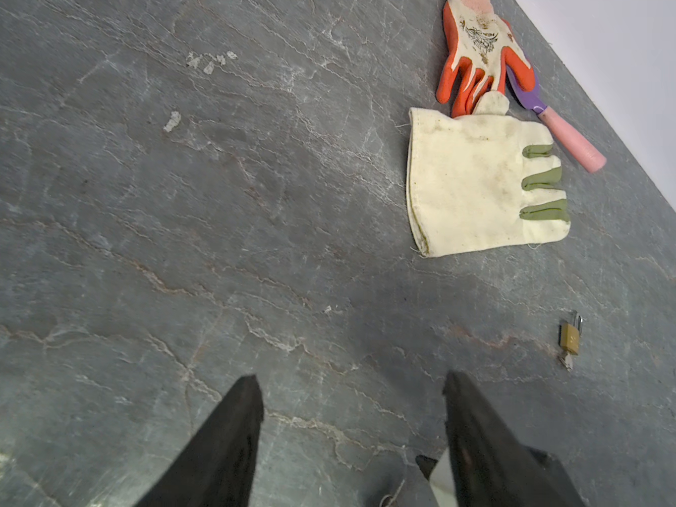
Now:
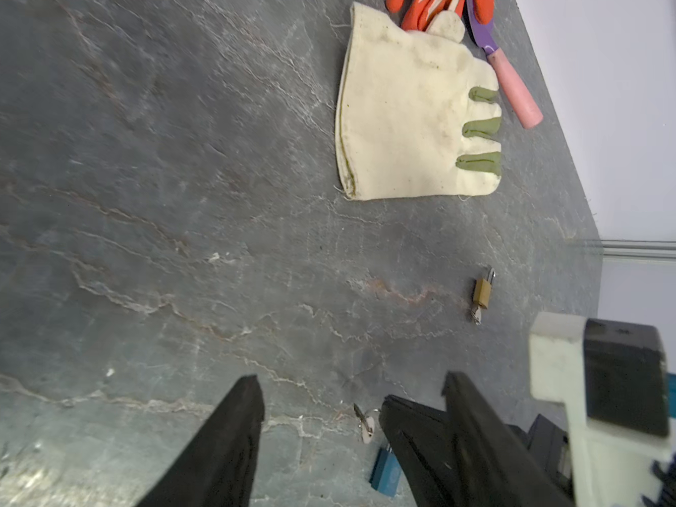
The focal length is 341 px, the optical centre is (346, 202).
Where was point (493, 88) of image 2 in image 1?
[548, 142]
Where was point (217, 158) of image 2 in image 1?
[324, 236]
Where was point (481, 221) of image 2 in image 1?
[557, 266]
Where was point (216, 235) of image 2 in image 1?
[328, 293]
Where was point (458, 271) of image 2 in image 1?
[539, 317]
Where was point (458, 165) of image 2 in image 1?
[522, 216]
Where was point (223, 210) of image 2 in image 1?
[331, 273]
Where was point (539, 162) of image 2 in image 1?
[616, 201]
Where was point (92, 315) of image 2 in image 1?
[257, 351]
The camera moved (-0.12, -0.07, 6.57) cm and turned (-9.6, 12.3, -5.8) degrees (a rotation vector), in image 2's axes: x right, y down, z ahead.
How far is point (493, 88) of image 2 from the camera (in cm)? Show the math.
Same point in image 1: (548, 142)
Lens distortion: small, but non-square pixels can throw off triangulation
Estimated depth ≈ 39.0 cm
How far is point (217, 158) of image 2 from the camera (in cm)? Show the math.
Same point in image 1: (324, 236)
Lens distortion: small
Without the rotation = (324, 236) rotated by (9.6, -12.3, 5.8) degrees = (248, 172)
Shift in x = 248 - 217 = 31 px
Pixels from centre = 248 - 346 = -98 px
Depth = (focal length × move right - pixels from centre × move ahead) / shift = (341 × (-0.12) - (-98) × 6.57) / 31 = (-40.92 - (-643.86)) / 31 = 602.94 / 31 = 19.4 cm
